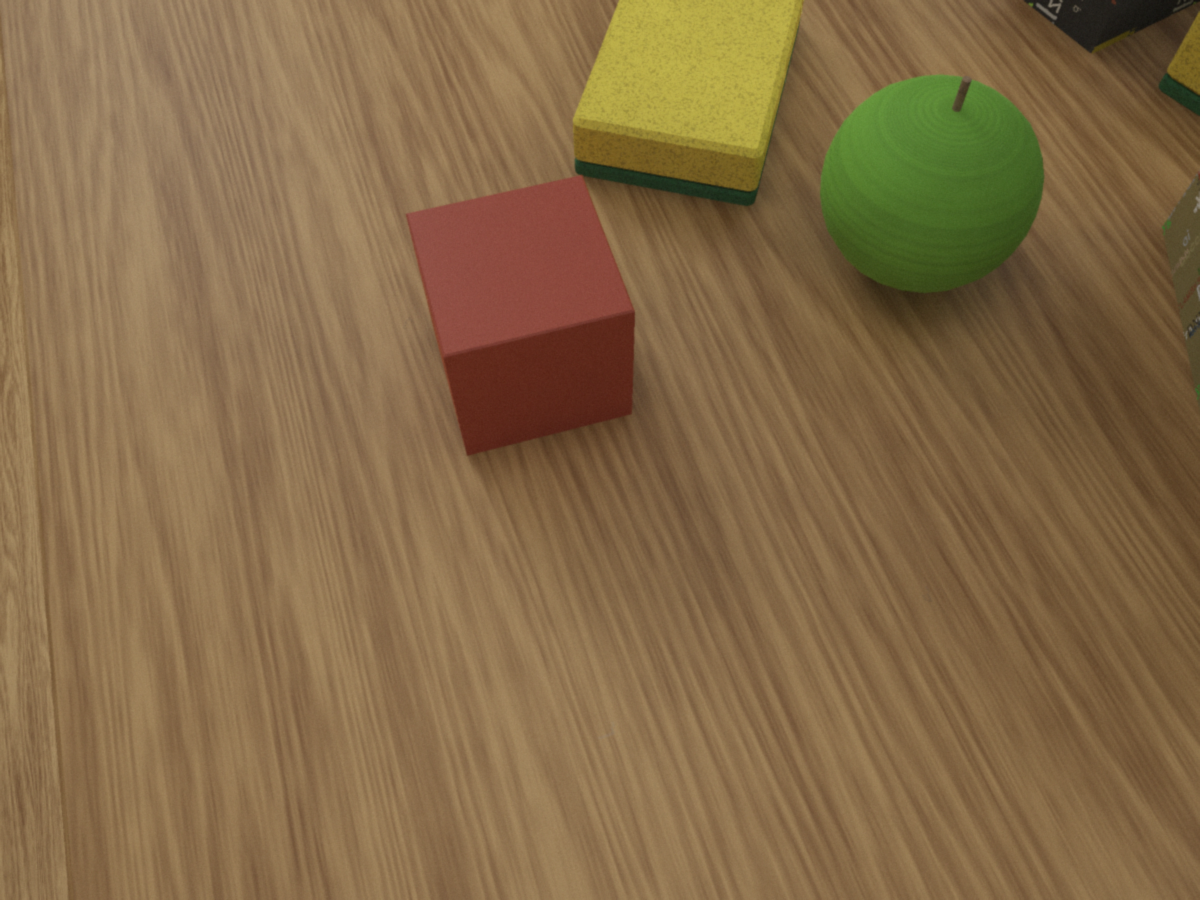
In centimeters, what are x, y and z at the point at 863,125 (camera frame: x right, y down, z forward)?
(7.5, -9.3, 30.0)

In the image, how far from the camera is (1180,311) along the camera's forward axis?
0.326m

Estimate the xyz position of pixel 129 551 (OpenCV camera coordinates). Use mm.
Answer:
(-130, 28, 290)

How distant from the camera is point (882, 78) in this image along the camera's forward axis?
383 mm

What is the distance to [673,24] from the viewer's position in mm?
362

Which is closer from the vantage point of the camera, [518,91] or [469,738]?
[469,738]

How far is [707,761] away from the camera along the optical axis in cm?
25.9

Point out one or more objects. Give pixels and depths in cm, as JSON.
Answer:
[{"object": "cube", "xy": [526, 312], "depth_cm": 26.8}]

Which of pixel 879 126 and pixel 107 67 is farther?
pixel 107 67

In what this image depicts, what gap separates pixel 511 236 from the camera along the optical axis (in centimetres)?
28.1

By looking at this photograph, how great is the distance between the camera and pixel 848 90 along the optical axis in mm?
380

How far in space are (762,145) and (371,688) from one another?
203 millimetres

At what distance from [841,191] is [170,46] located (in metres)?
0.261

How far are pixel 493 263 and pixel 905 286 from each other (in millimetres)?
125

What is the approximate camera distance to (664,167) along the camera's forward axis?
34.5 centimetres

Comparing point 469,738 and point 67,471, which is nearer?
point 469,738

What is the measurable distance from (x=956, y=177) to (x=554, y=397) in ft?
0.409

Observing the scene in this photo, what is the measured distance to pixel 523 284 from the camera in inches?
10.72
